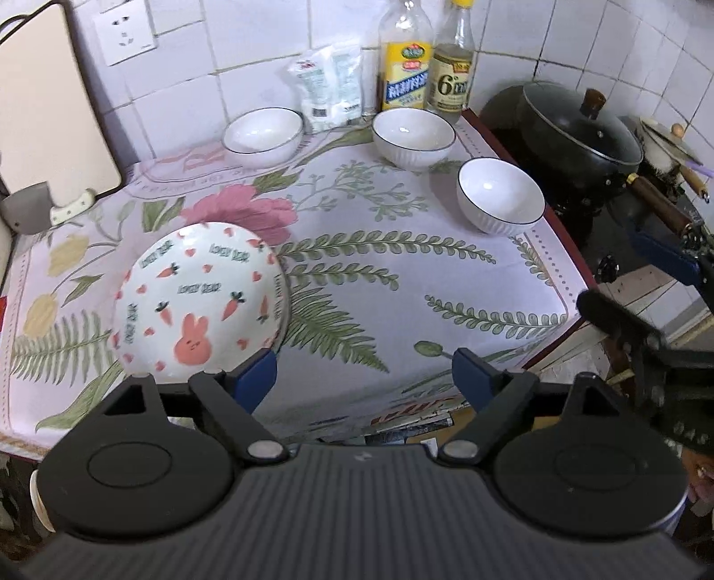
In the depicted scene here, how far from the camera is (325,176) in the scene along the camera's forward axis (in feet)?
1.513

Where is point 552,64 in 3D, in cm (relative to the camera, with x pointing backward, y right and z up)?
(-51.2, 40.9, 44.9)

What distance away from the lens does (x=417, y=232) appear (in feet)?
1.352

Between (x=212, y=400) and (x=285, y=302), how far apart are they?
9.00 inches

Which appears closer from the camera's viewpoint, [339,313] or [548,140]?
[339,313]

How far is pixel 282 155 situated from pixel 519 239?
343 mm

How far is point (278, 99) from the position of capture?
0.490 m

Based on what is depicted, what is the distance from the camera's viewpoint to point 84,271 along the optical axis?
14.55 inches

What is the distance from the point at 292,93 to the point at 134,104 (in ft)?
0.884

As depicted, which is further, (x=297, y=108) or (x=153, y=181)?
(x=297, y=108)

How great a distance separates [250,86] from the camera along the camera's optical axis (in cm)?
45.3

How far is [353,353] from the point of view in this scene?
0.330 m

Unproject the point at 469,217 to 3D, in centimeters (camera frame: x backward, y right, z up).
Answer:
(-39.0, 13.4, 7.1)

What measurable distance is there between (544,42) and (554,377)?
1.110 meters

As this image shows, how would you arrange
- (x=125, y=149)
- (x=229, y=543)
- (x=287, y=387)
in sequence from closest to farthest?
1. (x=229, y=543)
2. (x=287, y=387)
3. (x=125, y=149)

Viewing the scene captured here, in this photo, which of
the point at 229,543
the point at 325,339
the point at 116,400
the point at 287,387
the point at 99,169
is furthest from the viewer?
the point at 99,169

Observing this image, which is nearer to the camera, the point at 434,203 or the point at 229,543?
the point at 229,543

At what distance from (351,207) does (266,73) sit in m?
0.268

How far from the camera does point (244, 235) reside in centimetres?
34.5

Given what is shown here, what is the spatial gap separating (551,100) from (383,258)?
42.7 centimetres

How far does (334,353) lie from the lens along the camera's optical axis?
0.329 metres

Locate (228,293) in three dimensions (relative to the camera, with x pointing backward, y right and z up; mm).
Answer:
(-334, -139, -19)

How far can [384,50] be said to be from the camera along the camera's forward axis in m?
0.417
